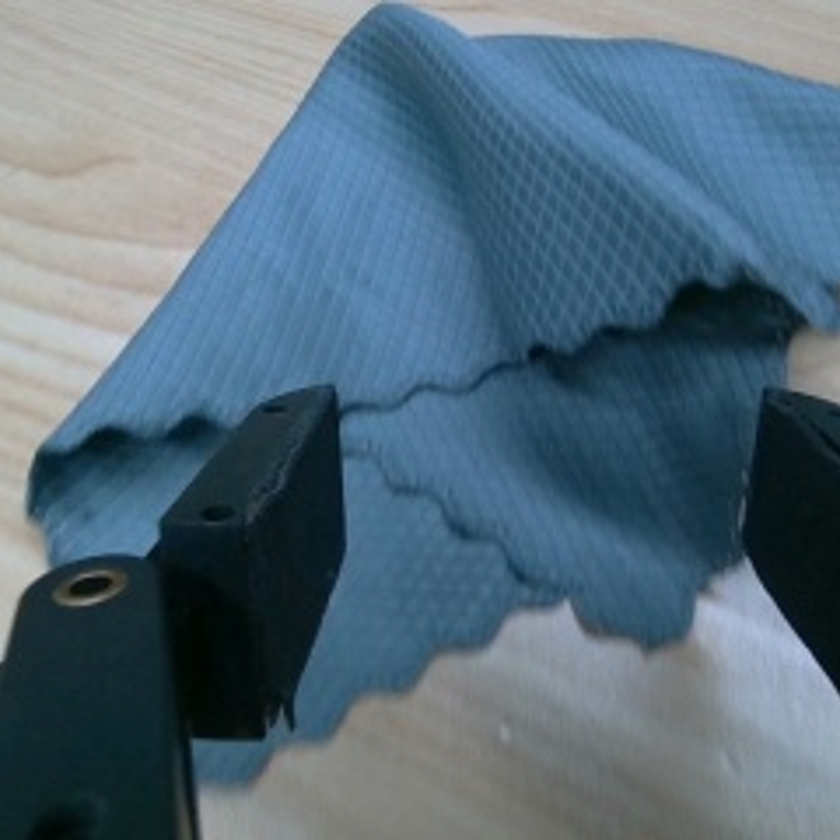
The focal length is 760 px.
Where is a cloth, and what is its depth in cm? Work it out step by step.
Pixel: (498, 299)
Opposite edges: (232, 206), (721, 569)
Size in pixels = sqrt((721 - 232)^2 + (569 - 206)^2) = 609 px
Actual size: about 11.9 cm
Distance = focal length * actual size / size in pixels = 760 * 11.9 / 609 = 14.9 cm
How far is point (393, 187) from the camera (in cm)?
16.3
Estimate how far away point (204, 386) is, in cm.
13.0
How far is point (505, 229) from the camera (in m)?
0.139
